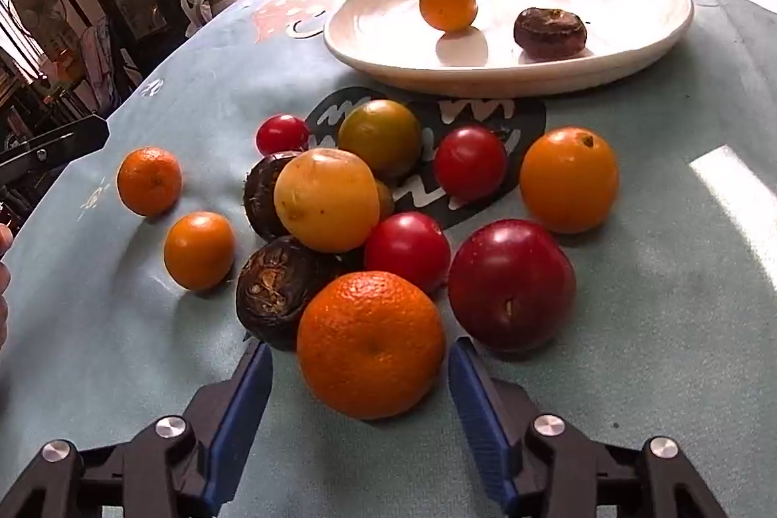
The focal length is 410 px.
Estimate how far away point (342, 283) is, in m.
0.12
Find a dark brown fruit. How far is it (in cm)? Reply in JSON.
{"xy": [548, 34], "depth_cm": 18.0}
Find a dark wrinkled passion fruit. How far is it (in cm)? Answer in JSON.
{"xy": [260, 180], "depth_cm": 16.8}
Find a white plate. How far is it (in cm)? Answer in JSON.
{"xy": [633, 6], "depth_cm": 20.1}
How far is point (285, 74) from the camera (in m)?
0.30
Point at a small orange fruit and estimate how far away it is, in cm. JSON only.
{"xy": [371, 343], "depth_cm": 10.7}
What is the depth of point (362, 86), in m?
0.24
